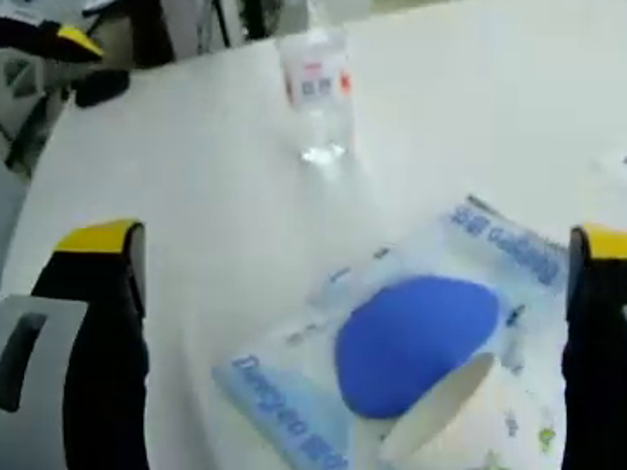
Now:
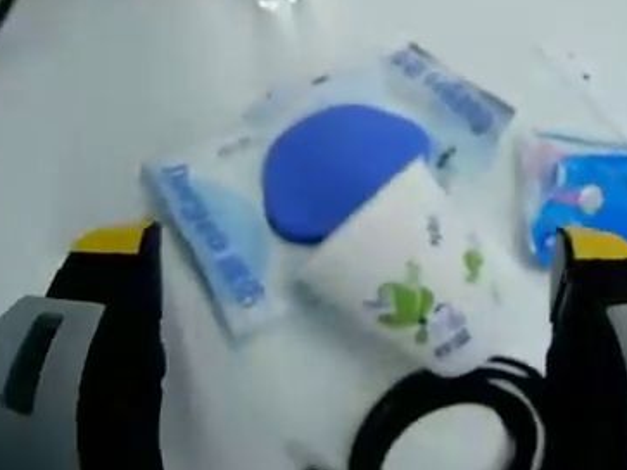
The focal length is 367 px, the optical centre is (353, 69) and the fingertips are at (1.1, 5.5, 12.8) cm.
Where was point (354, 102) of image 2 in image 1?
[419, 274]
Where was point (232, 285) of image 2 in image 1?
[316, 462]
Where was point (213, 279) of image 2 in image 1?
[297, 460]
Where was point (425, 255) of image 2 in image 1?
[503, 445]
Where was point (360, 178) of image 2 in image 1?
[434, 355]
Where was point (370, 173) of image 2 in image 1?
[443, 349]
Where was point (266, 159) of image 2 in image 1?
[337, 345]
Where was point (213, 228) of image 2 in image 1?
[293, 416]
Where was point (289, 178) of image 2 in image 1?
[363, 364]
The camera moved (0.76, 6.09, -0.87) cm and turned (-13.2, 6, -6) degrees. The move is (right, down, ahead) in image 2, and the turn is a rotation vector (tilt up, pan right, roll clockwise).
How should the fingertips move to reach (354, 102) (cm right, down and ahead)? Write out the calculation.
Match in image 1: (419, 274)
Lens distortion: too large to triangulate
Depth ≈ 24.4 cm
Right of the camera = (x − centre x) × depth ÷ focal length = (354 − 353) × 24.4 ÷ 367 = 0.1 cm
Down from the camera = (y − centre y) × depth ÷ focal length = (102 − 69) × 24.4 ÷ 367 = 2.2 cm
From the fingertips = (right, down, depth) − fingertips = (0.1, 2.2, 24.4) − (1.1, 5.5, 12.8) = (-1.0, -3.3, 11.6) cm
Between the fingers? no
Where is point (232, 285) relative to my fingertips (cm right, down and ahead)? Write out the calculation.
Match in image 1: (316, 462)
Lens distortion: too large to triangulate
Depth ≈ 14.0 cm
Right of the camera ≈ -5.5 cm
Down from the camera ≈ 9.9 cm
From the fingertips = (right, down, depth) − fingertips = (-5.5, 9.9, 14.0) − (1.1, 5.5, 12.8) = (-6.6, 4.4, 1.2) cm
Between the fingers? no
